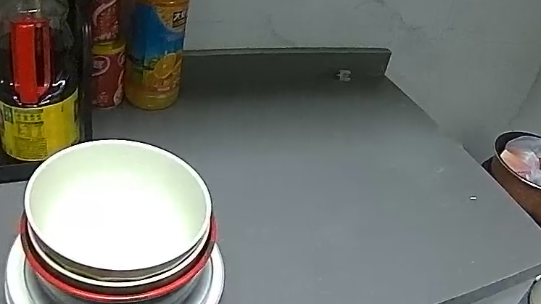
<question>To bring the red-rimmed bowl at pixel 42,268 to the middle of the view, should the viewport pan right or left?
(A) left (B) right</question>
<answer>(A) left</answer>
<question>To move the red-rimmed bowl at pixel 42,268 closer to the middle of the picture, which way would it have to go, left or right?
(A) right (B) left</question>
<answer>(A) right</answer>
